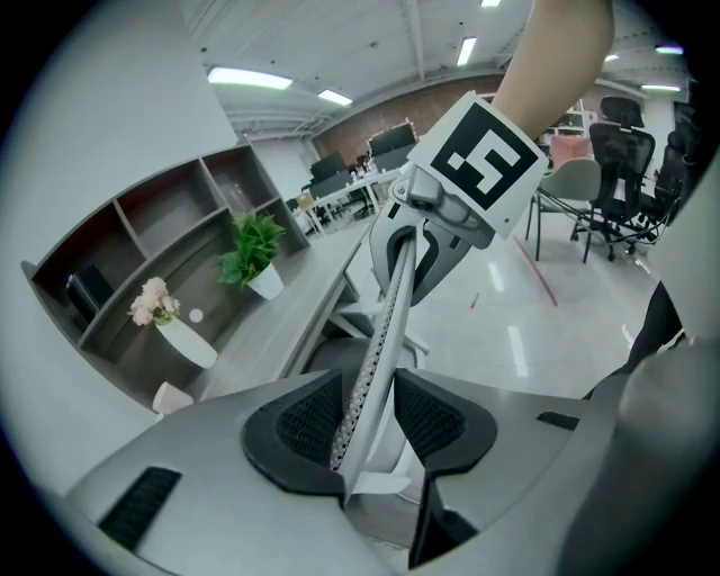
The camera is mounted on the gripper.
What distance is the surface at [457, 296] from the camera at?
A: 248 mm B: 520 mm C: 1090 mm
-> C
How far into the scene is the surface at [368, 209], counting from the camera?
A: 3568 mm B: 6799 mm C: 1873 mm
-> A
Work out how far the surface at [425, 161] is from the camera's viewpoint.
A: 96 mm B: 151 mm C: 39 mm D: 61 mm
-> A
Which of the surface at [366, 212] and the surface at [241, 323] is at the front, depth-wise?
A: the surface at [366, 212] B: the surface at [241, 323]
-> B
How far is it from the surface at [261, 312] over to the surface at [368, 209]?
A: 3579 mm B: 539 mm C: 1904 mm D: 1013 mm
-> A
